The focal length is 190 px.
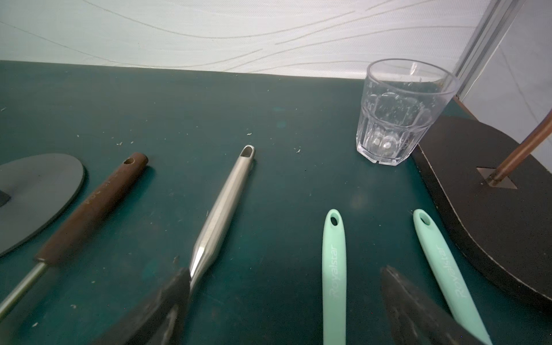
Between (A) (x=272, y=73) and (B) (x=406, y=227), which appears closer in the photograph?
(B) (x=406, y=227)

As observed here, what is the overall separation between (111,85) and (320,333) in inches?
20.76

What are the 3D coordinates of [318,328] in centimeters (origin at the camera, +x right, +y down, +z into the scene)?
(2.5, 10.4, 13.5)

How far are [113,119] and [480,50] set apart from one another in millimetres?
640

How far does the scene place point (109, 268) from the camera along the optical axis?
16.0cm

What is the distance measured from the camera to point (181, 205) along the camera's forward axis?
203 millimetres

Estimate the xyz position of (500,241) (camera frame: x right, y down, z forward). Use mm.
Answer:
(177, 56, 157)

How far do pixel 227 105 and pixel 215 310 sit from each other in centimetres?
28.8

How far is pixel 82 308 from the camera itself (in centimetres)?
14.2

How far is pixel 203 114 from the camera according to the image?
32.2 cm

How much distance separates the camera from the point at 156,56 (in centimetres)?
46.9

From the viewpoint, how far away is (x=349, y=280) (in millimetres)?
155

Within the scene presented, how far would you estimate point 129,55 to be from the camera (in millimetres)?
478

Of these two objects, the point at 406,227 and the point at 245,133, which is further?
the point at 245,133

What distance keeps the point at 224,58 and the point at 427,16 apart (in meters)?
0.41

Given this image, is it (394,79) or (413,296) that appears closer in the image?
(413,296)

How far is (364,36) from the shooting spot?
1.239 feet
